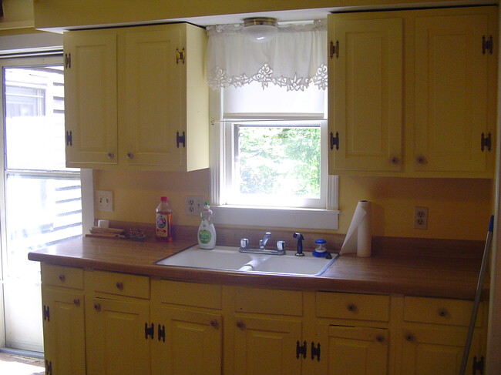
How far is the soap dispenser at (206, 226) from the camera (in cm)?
305.1
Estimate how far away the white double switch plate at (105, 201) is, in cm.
347.9
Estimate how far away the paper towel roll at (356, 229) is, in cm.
280.1
